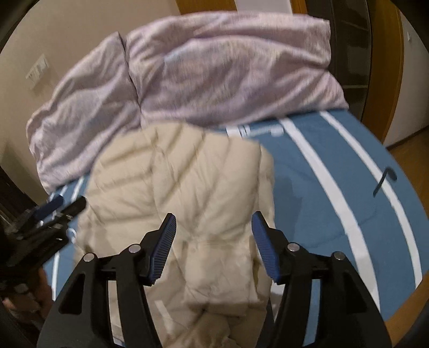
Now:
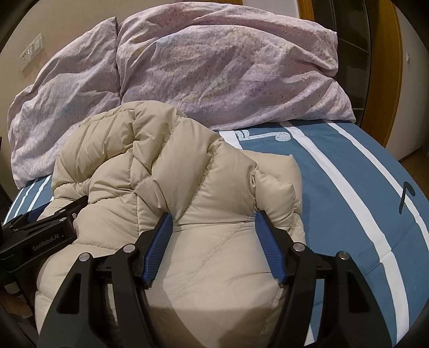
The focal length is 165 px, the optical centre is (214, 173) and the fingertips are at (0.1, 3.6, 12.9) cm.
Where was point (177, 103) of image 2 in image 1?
[190, 109]
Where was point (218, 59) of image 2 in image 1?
[219, 71]
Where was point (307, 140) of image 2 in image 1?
[298, 133]
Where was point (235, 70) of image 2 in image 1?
[234, 78]
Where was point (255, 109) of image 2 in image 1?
[253, 108]
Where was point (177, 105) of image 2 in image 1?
[190, 111]
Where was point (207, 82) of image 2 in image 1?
[212, 90]
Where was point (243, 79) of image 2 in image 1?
[241, 85]
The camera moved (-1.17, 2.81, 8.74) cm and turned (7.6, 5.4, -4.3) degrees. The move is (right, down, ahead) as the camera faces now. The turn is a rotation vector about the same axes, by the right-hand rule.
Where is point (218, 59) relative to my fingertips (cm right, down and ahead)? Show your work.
Same point in image 1: (219, 71)
Lens distortion: too large to triangulate
Depth ≈ 24.3 cm
Right of the camera ≈ 0.9 cm
Down from the camera ≈ -20.3 cm
Offset = (right, down, depth) - fingertips = (0.9, -20.3, 24.3) - (0.1, 3.6, 12.9) = (0.8, -23.9, 11.4) cm
Is that point where the fingertips would close? no
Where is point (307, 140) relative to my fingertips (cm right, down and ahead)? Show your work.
Same point in image 1: (298, 133)
Lens distortion: too large to triangulate
Depth ≈ 26.2 cm
Right of the camera ≈ 17.1 cm
Down from the camera ≈ -6.0 cm
Offset = (right, down, depth) - fingertips = (17.1, -6.0, 26.2) - (0.1, 3.6, 12.9) = (17.0, -9.6, 13.3) cm
Is that point where the fingertips would close? no
